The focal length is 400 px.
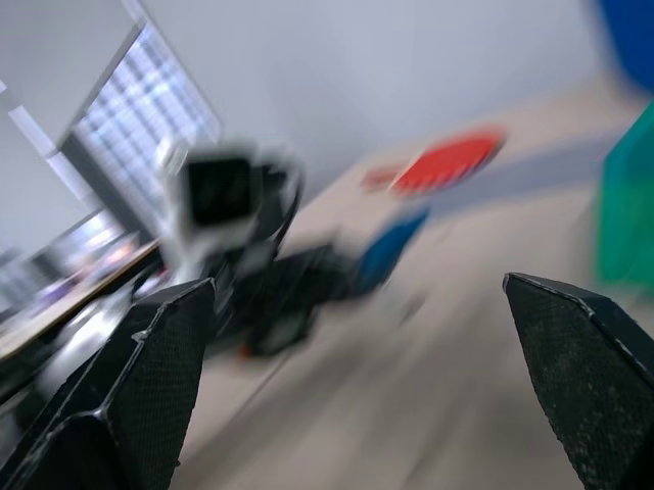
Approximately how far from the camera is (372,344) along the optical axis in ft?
1.015

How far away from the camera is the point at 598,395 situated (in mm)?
67

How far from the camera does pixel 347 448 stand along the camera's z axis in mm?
240

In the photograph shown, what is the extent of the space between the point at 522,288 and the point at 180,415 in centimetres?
7.9

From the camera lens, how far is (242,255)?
204mm

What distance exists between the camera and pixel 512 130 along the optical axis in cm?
55.4

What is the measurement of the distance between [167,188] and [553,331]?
0.575ft

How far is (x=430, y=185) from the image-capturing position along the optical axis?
54.2 cm

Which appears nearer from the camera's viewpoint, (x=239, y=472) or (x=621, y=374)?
(x=621, y=374)

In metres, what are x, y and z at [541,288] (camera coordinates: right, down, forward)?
(0.047, 0.009, 0.085)

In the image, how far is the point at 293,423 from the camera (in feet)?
0.932

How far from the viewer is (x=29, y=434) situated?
55mm

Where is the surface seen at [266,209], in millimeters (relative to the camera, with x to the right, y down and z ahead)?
(-31, -20, 224)

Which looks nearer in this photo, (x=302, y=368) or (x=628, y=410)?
(x=628, y=410)

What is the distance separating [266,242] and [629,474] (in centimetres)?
17.4

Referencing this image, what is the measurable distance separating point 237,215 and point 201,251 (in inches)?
1.01

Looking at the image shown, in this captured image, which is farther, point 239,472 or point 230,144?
point 239,472

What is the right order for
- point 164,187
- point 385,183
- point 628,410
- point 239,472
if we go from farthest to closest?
point 385,183 > point 239,472 > point 164,187 > point 628,410

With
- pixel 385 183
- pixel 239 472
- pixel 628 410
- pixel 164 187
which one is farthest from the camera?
pixel 385 183

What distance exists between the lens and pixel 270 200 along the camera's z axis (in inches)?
8.96

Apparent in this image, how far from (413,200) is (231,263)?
0.384 meters

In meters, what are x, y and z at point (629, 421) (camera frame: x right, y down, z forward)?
(0.047, 0.027, 0.061)
